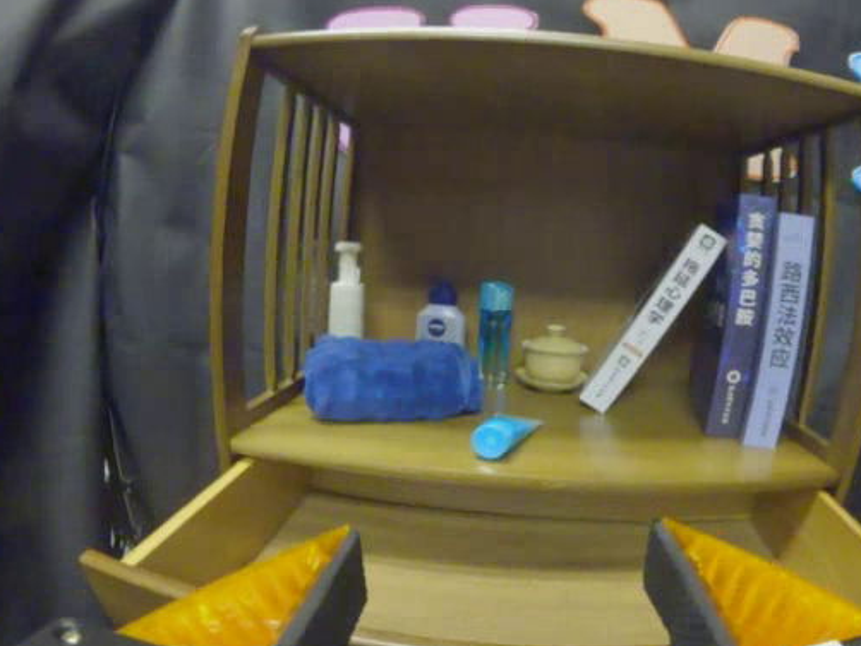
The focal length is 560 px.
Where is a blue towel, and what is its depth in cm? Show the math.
Position in the image: (379, 381)
Endpoints: (304, 378), (479, 378)
Span in the image = 479 − 304 = 175 px
True span ≈ 17.1 cm
Distance = focal length × true span / span in the image = 560 × 17.1 / 175 = 54.7 cm
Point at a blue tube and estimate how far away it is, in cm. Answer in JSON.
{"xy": [501, 432], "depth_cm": 44.6}
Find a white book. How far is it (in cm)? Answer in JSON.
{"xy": [676, 287], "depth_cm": 57.2}
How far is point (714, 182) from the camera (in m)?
0.741
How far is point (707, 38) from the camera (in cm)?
75.0
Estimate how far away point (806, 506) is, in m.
0.441
